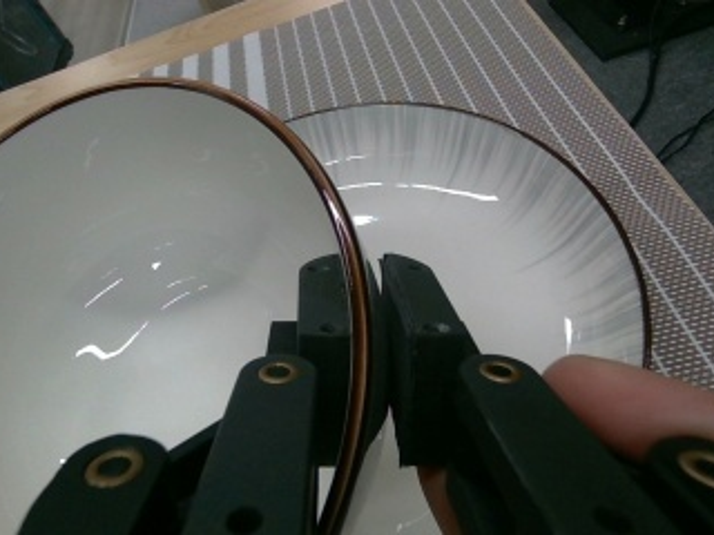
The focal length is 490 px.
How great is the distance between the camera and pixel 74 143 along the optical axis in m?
0.142

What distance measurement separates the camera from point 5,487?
13.0cm

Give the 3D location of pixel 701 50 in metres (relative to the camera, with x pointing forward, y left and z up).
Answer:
(1.143, -0.773, 0.490)

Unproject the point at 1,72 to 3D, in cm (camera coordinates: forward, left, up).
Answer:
(132.6, 103.4, 56.8)

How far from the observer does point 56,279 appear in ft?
0.536

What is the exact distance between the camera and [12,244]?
0.155 metres

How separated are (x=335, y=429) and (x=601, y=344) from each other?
0.098 metres

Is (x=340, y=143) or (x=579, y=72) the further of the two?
(x=579, y=72)

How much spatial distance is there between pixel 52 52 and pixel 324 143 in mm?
1891

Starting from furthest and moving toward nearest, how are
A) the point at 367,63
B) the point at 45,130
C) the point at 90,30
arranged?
1. the point at 90,30
2. the point at 367,63
3. the point at 45,130

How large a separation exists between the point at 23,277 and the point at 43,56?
1833mm

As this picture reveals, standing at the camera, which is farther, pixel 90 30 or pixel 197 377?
pixel 90 30

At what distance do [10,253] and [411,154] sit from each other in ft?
0.506

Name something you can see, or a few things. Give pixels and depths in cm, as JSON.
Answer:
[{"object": "striped mat", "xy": [431, 56], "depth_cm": 26.8}, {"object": "white plate", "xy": [487, 235], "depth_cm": 18.5}]

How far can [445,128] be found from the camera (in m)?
0.196

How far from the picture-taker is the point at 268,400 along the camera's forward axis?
63 millimetres

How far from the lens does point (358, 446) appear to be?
73mm

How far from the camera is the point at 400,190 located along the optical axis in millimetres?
205
